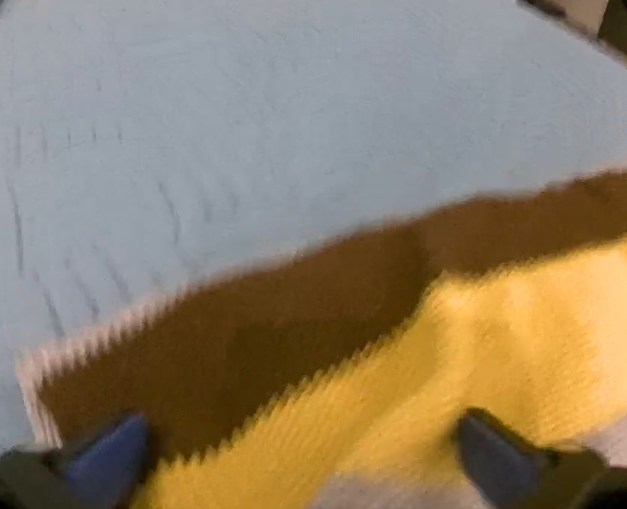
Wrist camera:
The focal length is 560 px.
Of the point at column 506, row 86 and the point at column 73, row 339, which has the smaller depth? point at column 73, row 339
Of the point at column 481, row 76 and the point at column 329, row 99, which has the smaller depth? point at column 329, row 99
Of the point at column 375, row 28 and the point at column 25, row 333, which has the smaller depth? point at column 25, row 333
At what distance from the camera does the point at column 94, row 285 appear? I need it in centimeters. 22.1
